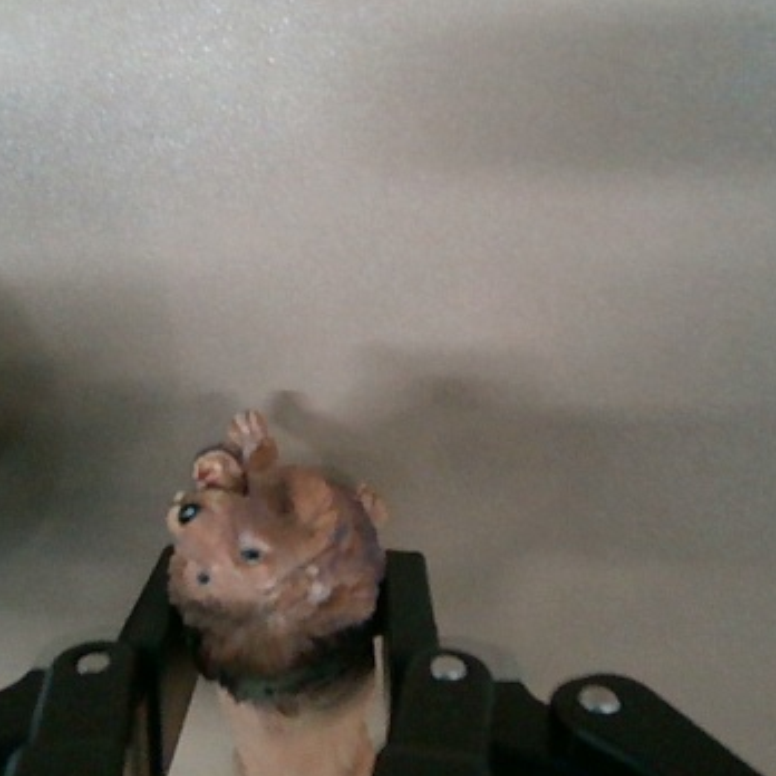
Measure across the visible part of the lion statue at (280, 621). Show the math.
Real size ≈ 2.8 cm
Edges: (183, 623), (370, 621)
Apparent size = sqrt((370 - 183)^2 + (623 - 621)^2) = 187 px
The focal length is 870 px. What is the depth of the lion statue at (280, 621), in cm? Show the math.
Depth = focal length * real size / apparent size = 870 * 2.8 / 187 = 13.0 cm
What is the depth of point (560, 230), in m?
0.184
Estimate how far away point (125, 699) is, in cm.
11.1
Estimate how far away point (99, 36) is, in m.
0.187
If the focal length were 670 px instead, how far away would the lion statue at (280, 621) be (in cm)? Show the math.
Depth = focal length * real size / apparent size = 670 * 2.8 / 187 = 10.0 cm
